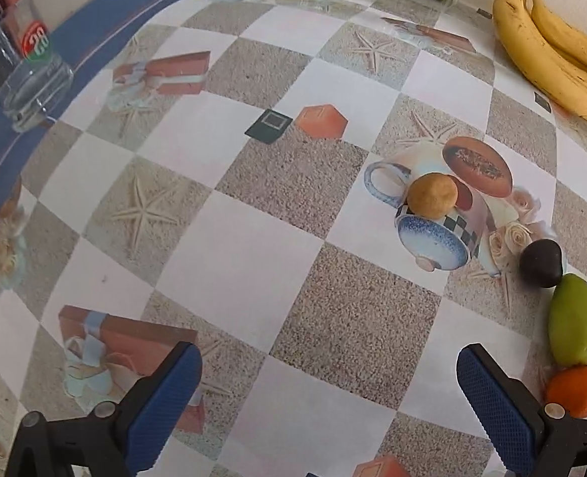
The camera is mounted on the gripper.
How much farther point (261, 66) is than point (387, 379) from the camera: 0.069 metres.
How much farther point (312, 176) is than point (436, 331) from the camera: 0.031 metres.
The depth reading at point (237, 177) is 0.168 metres.
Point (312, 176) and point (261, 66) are 0.102 metres apart.
